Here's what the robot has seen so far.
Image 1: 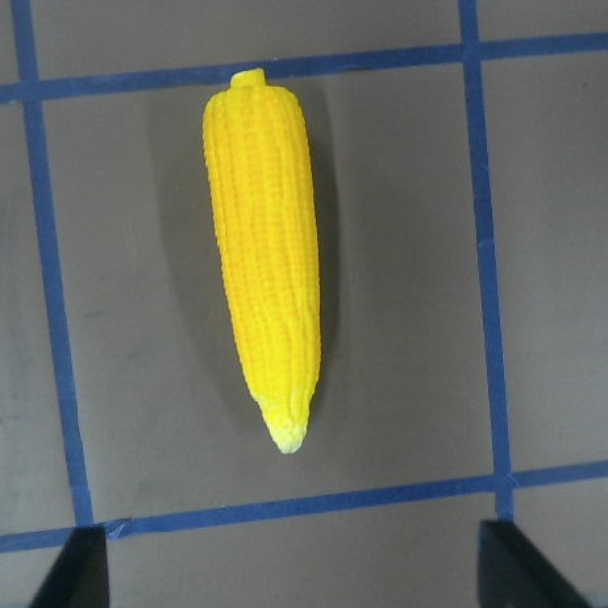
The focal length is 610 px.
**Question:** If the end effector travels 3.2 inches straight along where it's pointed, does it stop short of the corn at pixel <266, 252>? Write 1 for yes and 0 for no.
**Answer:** 1

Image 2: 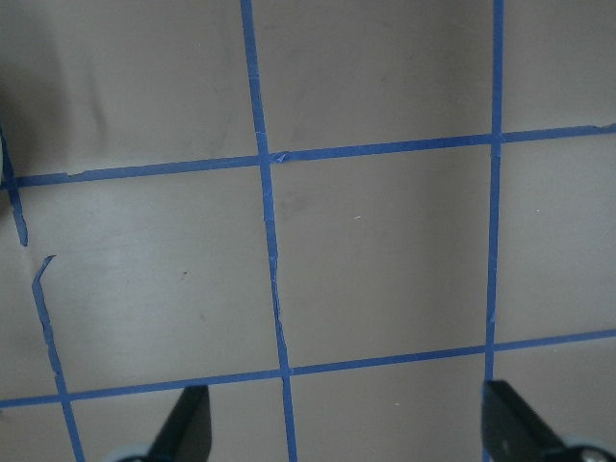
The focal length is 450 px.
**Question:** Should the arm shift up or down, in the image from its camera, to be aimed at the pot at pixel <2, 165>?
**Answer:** up

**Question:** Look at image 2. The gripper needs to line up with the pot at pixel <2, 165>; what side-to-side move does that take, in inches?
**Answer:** left 12.1

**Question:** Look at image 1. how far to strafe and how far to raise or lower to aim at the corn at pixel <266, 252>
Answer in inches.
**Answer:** left 0.1; up 3.0

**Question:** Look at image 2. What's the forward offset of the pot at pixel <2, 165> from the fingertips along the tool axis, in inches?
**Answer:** 10.6

